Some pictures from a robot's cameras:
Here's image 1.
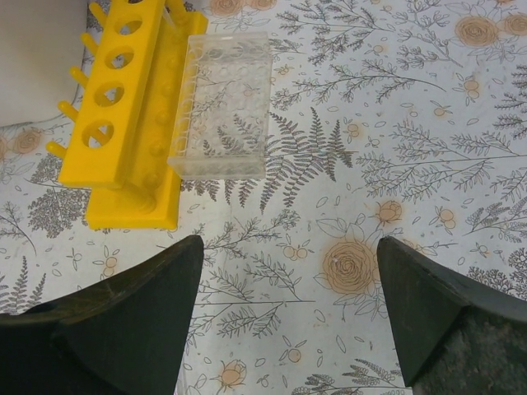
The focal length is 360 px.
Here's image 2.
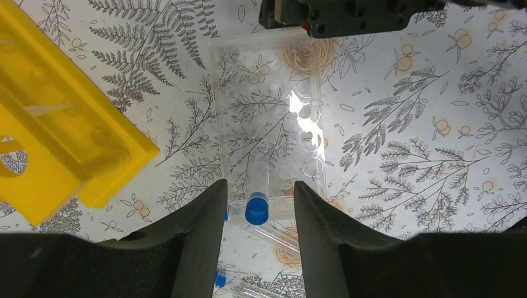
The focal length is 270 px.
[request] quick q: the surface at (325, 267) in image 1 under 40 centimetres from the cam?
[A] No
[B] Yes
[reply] B
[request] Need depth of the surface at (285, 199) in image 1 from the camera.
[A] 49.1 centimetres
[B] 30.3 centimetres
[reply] B
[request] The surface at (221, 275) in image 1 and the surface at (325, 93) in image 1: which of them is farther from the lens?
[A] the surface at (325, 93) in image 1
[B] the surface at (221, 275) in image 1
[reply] A
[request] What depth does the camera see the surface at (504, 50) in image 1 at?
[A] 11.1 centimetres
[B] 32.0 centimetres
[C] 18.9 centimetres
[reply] B
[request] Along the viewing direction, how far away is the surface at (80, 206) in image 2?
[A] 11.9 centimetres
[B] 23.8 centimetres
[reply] B
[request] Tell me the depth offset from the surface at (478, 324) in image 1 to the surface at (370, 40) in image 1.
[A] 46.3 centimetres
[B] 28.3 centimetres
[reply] B
